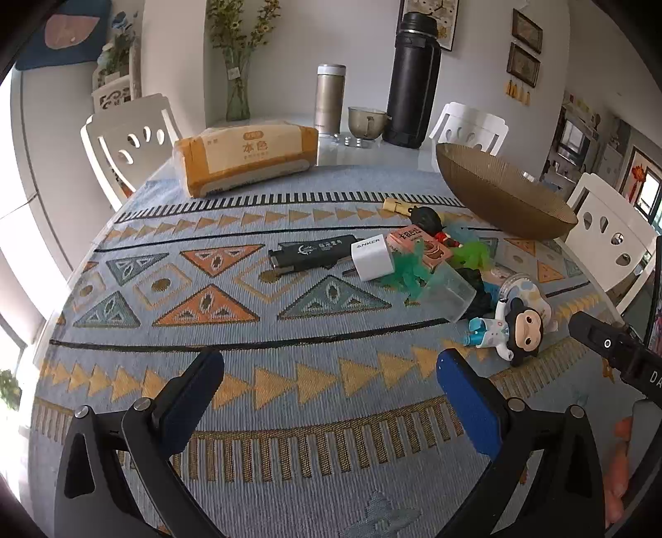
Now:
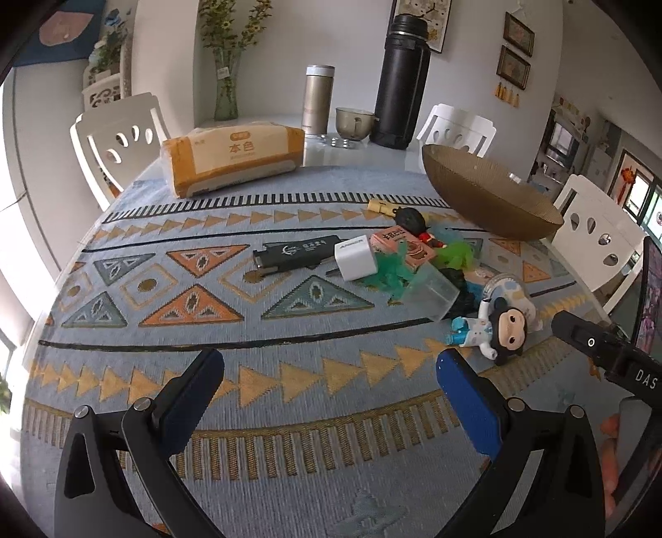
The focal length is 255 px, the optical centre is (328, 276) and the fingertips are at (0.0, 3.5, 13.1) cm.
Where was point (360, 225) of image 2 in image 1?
[376, 225]
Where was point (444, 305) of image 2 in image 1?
[461, 305]
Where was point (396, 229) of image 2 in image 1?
[412, 228]
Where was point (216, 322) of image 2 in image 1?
[231, 322]
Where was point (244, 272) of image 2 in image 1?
[260, 271]
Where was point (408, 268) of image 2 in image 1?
[425, 268]
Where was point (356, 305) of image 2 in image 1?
[373, 305]
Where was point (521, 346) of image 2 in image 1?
[537, 347]
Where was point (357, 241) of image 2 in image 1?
[373, 241]
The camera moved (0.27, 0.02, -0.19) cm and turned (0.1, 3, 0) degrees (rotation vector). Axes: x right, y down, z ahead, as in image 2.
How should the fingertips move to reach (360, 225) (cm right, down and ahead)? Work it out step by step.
Match in image 1: (376, 225)
Lens distortion: small
With the camera's turn undone = (376, 225) rotated by (-0.1, -3, 0) degrees = (362, 226)
Parallax in x = 362 - 360 = 2 px, too small to triangulate
Depth by eye ~ 28.3 cm
Right of the camera ~ 3.7 cm
Down from the camera ~ -5.7 cm
Offset = (right, down, depth) - fingertips = (3.7, -5.7, 28.3) - (0.0, 3.5, 13.1) = (3.7, -9.2, 15.2) cm
Between the fingers? no
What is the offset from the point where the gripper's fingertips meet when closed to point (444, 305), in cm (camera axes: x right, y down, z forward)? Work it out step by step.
Match in image 1: (461, 305)
Lens distortion: too large to triangulate
Depth by eye ~ 17.5 cm
Right of the camera ~ 8.7 cm
Down from the camera ~ 2.1 cm
Offset = (right, down, depth) - fingertips = (8.7, 2.1, 17.5) - (0.0, 3.5, 13.1) = (8.7, -1.4, 4.4) cm
Between the fingers? no
